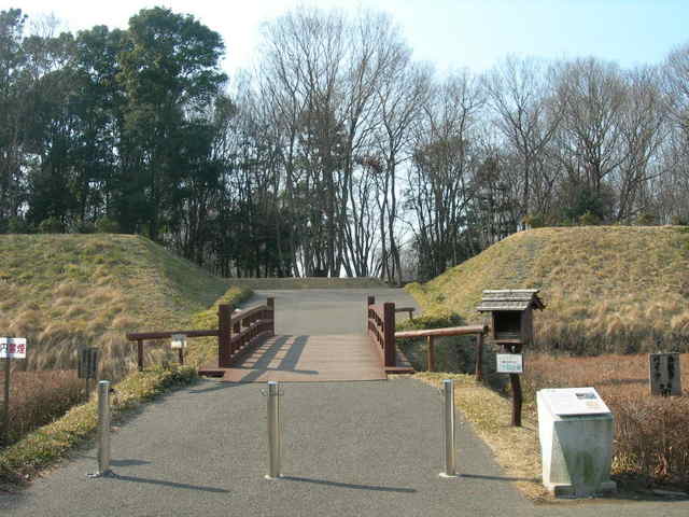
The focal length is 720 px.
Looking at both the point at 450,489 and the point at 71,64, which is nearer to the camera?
the point at 450,489

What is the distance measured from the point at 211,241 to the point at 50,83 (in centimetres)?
1523

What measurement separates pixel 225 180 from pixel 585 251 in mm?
28433

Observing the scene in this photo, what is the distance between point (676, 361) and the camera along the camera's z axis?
888cm

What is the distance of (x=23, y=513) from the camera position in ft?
18.5

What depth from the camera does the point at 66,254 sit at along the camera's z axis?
2883cm

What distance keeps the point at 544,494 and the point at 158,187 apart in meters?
41.0

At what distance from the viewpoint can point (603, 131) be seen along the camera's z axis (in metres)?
44.0

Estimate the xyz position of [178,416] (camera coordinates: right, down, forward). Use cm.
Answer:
(-217, 206, 936)

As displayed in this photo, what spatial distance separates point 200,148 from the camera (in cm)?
4388

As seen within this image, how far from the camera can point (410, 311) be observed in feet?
64.7

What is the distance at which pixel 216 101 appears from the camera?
46.7m

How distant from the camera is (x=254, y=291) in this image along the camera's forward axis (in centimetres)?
3338

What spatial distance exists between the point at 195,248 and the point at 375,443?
46.1m

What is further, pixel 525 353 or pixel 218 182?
pixel 218 182

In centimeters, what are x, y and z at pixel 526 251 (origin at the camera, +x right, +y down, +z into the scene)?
(725, -28, 2850)

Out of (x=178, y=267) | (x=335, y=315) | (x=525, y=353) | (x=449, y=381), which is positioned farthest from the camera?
(x=178, y=267)

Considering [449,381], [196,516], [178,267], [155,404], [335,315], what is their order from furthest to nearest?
[178,267] > [335,315] > [155,404] > [449,381] > [196,516]

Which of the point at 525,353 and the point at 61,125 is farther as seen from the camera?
the point at 61,125

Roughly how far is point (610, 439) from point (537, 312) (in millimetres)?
15771

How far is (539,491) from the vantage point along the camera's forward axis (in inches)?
245

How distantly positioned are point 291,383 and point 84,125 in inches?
1543

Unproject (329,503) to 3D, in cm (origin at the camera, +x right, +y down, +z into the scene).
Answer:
(-12, 201, 589)
